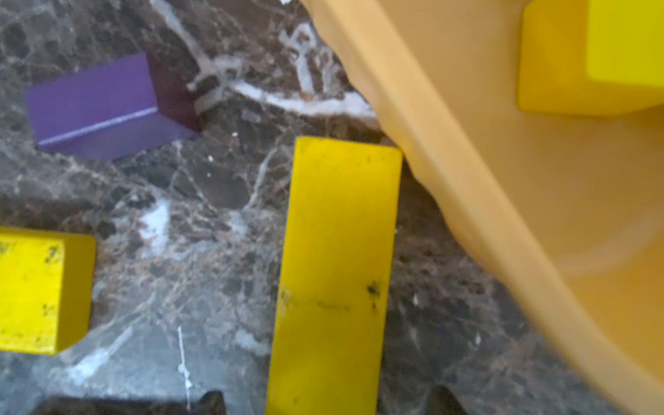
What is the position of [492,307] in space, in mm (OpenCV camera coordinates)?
(49, 28, 119)

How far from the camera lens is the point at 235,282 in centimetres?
11.7

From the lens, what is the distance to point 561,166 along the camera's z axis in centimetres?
11.5

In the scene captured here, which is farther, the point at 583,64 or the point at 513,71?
the point at 513,71

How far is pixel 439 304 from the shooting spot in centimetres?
11.9

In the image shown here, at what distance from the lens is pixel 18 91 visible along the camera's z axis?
115 millimetres

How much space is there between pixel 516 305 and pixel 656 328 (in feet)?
0.113

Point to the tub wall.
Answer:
(460, 186)

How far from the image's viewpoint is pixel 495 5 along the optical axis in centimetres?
11.5

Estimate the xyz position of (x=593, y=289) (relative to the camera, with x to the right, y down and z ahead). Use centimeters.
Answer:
(7.4, 2.1, 11.0)

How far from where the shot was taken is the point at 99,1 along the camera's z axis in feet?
0.379

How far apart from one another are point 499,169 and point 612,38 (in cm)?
4.1

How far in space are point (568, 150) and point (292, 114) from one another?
0.276 ft

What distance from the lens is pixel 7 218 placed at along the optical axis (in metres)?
0.116

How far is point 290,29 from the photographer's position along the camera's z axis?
117 millimetres

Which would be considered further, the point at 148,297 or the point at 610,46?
the point at 148,297

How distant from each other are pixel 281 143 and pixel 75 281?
7.0 centimetres
